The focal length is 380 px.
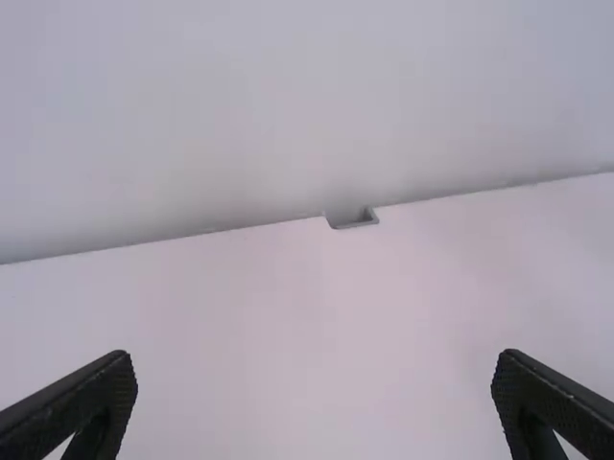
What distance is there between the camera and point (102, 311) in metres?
0.36

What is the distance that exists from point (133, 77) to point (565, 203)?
57.8 cm

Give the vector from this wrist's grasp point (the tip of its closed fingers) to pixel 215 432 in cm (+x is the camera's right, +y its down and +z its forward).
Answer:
(-7.7, 11.8, 18.9)

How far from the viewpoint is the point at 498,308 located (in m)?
0.39

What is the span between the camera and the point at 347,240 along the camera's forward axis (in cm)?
45.6

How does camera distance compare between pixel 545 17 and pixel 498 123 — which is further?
pixel 498 123

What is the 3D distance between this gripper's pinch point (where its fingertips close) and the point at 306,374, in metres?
0.24

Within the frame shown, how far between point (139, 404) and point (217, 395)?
0.06m

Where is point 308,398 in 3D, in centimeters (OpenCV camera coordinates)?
(-0.6, 13.6, 30.8)

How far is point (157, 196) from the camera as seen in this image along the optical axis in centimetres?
42.4

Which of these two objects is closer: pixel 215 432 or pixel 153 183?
pixel 215 432

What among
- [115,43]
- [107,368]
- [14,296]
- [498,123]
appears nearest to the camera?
[107,368]

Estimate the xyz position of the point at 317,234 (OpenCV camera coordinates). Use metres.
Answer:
(0.002, 0.001, 0.461)

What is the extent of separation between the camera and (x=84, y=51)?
12.37 inches

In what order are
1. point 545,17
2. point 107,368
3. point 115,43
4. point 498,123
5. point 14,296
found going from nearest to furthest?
point 107,368 < point 115,43 < point 14,296 < point 545,17 < point 498,123

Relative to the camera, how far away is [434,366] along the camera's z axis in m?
0.34

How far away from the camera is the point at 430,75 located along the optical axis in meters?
0.42

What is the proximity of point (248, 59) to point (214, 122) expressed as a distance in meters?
0.07

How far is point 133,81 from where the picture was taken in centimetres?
34.1

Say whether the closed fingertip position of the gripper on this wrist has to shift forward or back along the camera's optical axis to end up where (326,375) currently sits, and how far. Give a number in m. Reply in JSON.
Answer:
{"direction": "forward", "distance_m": 0.230}

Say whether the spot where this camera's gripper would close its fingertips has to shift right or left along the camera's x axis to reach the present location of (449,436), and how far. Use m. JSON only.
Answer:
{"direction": "right", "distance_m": 0.105}

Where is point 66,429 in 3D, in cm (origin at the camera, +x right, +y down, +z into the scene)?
(-4.5, 3.5, 6.7)

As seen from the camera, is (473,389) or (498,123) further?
(498,123)

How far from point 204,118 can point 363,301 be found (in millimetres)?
249

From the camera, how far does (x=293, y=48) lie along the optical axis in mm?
362

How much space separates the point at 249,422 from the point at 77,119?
31.2 centimetres

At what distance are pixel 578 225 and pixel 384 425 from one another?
40.5 centimetres
